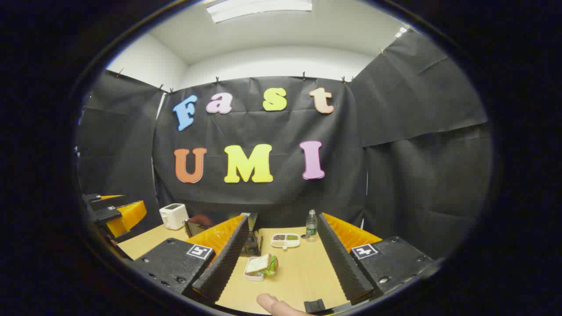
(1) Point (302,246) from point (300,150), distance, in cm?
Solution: ~72.2 cm
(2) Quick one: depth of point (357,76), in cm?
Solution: About 90.5 cm.
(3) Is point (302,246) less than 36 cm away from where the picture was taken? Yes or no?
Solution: no
